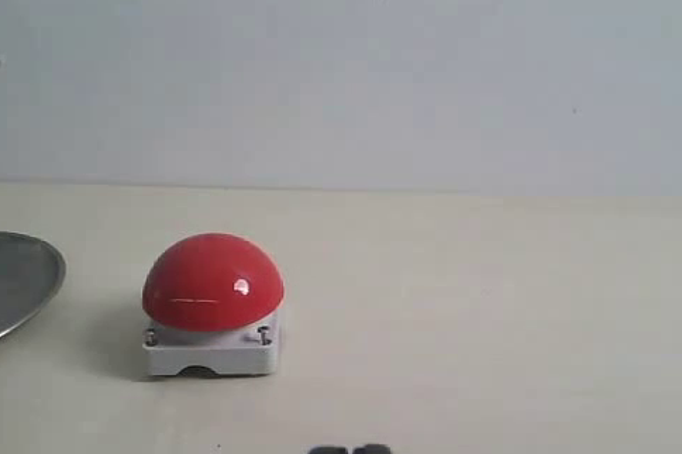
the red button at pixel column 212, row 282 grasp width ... 8 cm
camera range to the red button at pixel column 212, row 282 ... 41 cm
